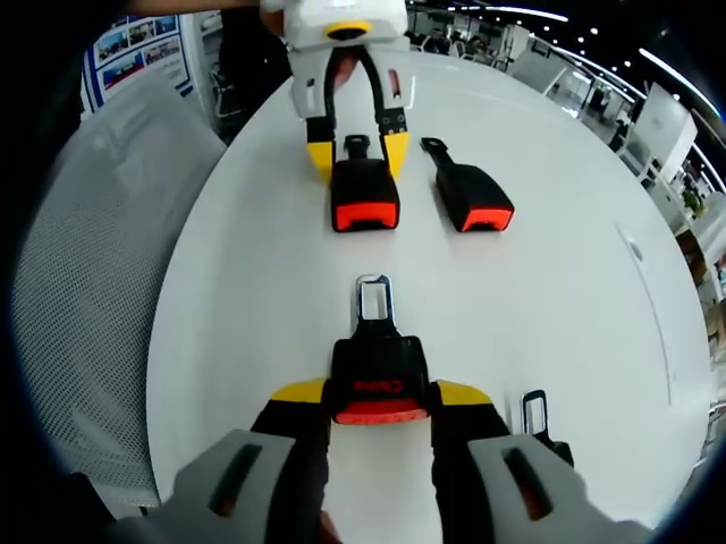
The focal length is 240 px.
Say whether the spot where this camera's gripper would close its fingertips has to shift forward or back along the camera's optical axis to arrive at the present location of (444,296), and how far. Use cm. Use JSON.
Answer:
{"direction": "forward", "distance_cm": 3.4}

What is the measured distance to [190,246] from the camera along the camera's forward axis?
0.179 metres

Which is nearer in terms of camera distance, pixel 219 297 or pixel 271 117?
pixel 219 297

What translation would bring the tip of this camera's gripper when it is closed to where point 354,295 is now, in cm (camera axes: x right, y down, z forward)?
(-1.5, -4.9, 3.4)

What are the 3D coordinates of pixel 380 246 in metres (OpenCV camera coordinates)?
(0.007, -0.023, 0.180)

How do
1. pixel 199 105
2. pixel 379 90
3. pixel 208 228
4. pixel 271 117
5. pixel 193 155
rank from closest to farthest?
pixel 379 90 → pixel 208 228 → pixel 193 155 → pixel 271 117 → pixel 199 105

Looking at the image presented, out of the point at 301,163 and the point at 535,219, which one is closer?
the point at 535,219

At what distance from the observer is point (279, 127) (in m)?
0.291

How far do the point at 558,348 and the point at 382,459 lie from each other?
150 mm

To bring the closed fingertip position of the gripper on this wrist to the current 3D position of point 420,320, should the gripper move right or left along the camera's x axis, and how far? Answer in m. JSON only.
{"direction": "right", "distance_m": 0.027}

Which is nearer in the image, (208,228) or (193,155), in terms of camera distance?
(208,228)

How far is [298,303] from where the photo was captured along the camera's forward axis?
0.509ft

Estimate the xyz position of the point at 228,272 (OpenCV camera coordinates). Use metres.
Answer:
(-0.113, -0.003, 0.166)

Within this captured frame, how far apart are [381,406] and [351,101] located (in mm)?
443

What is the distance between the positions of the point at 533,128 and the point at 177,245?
25.18 inches

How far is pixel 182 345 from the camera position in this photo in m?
0.134

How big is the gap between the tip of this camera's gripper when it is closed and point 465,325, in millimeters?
70

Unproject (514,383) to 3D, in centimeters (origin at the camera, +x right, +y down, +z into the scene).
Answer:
(9.5, 7.2, 12.8)

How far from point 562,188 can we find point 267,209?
373 mm

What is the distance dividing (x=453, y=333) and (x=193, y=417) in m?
0.189

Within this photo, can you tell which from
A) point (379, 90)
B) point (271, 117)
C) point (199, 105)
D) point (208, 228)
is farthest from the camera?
point (199, 105)

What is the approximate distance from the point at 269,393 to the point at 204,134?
1.095ft

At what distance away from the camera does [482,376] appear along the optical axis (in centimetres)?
13.2

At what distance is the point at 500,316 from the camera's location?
0.152m

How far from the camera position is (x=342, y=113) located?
1.013 ft

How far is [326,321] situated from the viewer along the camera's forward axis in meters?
0.150

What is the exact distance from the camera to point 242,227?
7.45 inches
